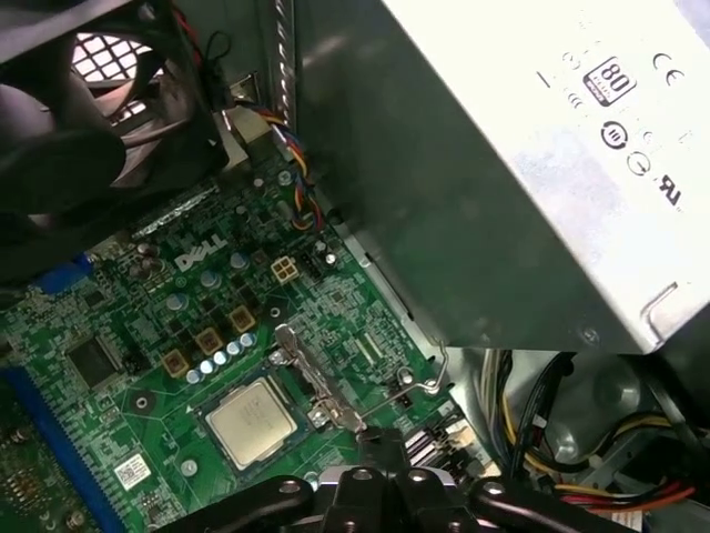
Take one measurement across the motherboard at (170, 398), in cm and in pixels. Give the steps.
Actual span ~ 16.7 cm
Endpoints: (53, 449), (388, 306)
Apparent span = sqrt((388 - 53)**2 + (449 - 306)**2) = 364 px
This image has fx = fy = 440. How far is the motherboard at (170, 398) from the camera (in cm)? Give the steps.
Depth = focal length * actual span / apparent span = 440 * 16.7 / 364 = 20.2 cm
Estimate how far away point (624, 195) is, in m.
0.095
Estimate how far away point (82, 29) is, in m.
0.087
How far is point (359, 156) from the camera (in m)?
0.164
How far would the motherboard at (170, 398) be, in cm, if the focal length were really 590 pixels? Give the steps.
Depth = focal length * actual span / apparent span = 590 * 16.7 / 364 = 27.1 cm
